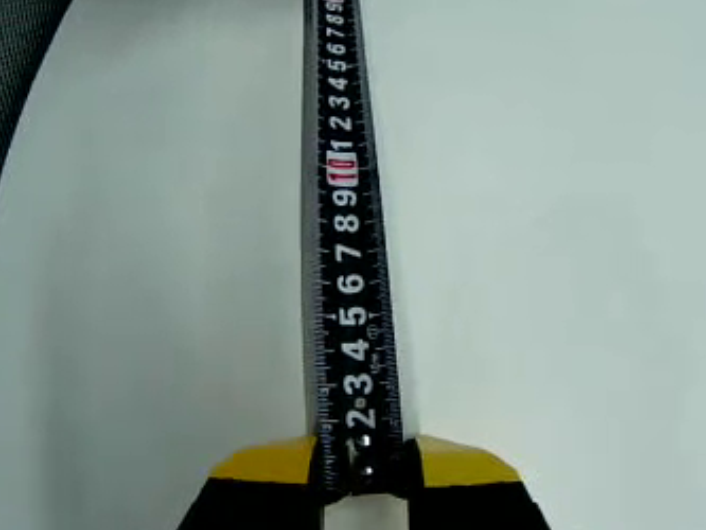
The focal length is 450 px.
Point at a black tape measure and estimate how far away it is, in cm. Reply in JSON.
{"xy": [357, 384], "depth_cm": 11.7}
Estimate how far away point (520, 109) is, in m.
0.17
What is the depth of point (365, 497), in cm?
11.7
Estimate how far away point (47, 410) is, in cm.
12.5
